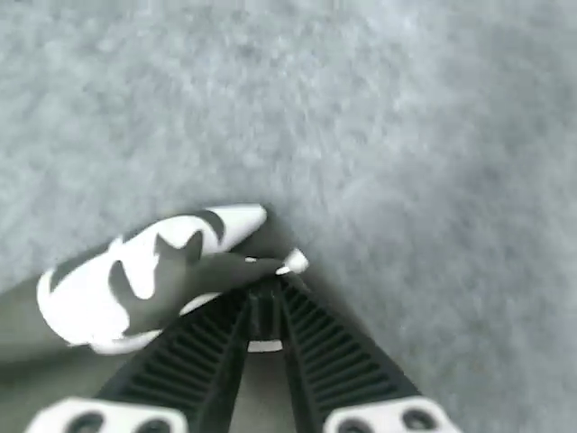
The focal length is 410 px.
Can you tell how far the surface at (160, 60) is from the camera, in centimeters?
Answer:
I'd estimate 11.3 cm.
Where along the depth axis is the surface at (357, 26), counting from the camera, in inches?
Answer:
Close to 4.6 in.
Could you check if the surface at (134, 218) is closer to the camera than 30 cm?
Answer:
Yes.
